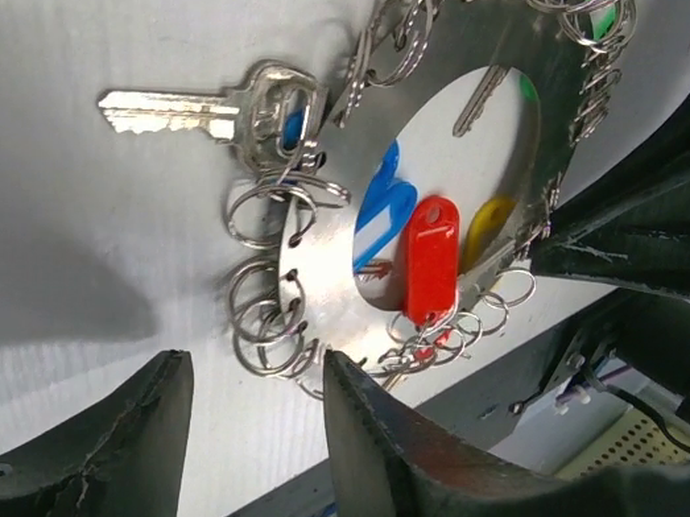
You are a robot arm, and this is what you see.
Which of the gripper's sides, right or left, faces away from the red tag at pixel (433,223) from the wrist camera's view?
left

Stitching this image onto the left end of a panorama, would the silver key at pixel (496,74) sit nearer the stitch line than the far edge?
yes

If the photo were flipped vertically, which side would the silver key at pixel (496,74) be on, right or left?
right

